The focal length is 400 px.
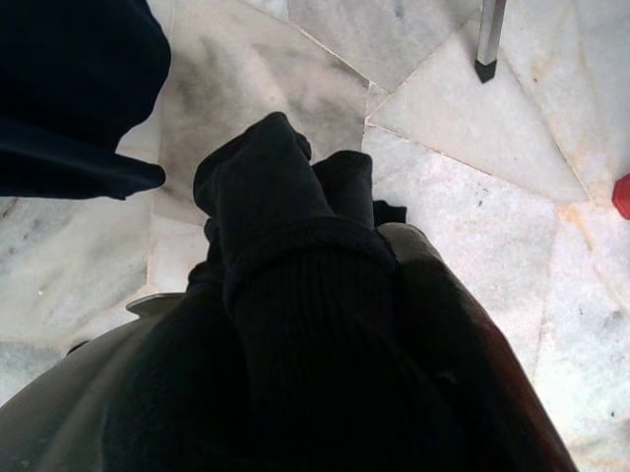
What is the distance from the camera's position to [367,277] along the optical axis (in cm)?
6.1

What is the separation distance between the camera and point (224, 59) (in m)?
0.553

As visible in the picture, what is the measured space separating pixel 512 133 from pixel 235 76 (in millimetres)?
412

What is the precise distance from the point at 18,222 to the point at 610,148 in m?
0.879

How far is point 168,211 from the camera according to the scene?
1.866ft

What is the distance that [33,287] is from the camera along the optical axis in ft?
1.858

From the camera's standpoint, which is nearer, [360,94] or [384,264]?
[384,264]

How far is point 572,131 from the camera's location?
60.2 centimetres

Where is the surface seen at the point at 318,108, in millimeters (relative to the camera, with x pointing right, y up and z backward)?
(-1, 174, -564)

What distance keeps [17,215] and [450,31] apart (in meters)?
0.667

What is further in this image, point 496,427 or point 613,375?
point 613,375

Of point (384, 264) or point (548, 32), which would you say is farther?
point (548, 32)

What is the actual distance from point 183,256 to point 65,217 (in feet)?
0.568

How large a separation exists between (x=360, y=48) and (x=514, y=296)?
439mm

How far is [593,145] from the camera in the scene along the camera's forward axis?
608 millimetres

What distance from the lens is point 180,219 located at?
0.571 metres

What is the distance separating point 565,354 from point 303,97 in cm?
56.9

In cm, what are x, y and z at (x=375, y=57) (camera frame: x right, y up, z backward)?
(8.0, 24.6, -56.3)

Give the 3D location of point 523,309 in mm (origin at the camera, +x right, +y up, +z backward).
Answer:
(320, -122, -625)

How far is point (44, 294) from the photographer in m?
0.568

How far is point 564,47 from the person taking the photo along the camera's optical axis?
23.13 inches
